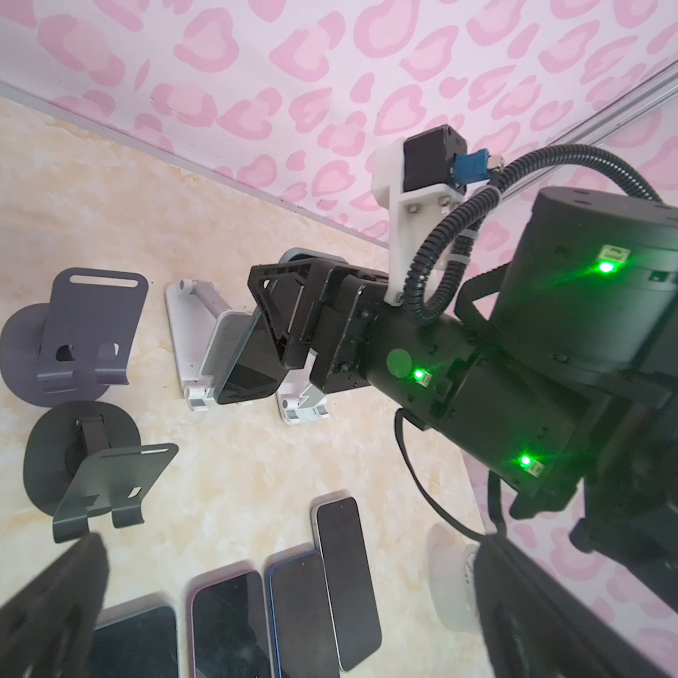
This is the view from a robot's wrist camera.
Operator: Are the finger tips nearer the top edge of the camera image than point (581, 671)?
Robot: yes
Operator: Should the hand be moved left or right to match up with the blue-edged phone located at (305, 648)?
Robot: right
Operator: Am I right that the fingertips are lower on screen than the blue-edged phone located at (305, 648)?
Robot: no
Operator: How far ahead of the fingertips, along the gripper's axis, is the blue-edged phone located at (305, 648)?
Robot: 0.13 m
